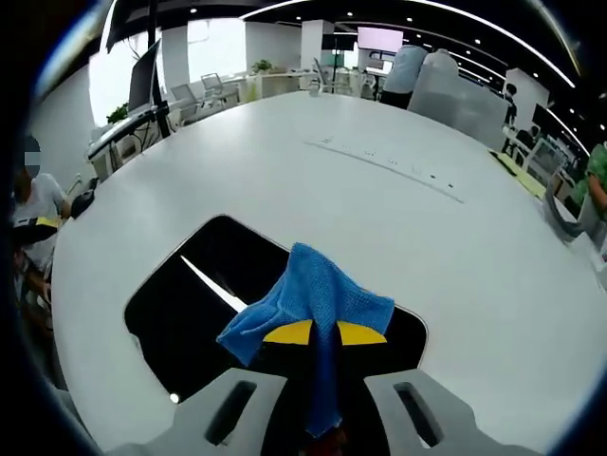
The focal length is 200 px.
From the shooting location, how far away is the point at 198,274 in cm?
15.2

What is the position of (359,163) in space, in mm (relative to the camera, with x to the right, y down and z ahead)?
(69, -105, 292)

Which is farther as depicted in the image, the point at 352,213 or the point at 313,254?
the point at 352,213

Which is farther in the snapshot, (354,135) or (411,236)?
(354,135)

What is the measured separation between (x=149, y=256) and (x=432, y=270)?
29.7cm

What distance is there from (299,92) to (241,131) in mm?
613

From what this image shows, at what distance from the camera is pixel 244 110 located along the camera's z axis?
1.850ft

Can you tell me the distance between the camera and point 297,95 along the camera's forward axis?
746mm

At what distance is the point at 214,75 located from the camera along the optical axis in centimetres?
258.6

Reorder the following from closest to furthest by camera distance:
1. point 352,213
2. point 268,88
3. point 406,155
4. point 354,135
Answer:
point 352,213 → point 406,155 → point 354,135 → point 268,88

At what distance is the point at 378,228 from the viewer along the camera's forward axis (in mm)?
200

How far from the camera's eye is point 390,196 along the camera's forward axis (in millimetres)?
239

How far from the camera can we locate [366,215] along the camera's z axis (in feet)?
0.70

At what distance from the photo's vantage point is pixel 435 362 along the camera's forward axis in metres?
0.11

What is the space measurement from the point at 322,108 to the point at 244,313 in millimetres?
622

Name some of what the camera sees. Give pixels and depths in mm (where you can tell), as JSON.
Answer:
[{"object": "blue cleaning cloth", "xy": [308, 299], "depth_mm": 120}, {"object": "dark rectangular mirror", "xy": [190, 294]}]

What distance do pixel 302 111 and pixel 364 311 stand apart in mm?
572

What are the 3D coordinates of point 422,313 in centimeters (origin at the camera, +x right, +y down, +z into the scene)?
(8.8, 6.7, 13.7)
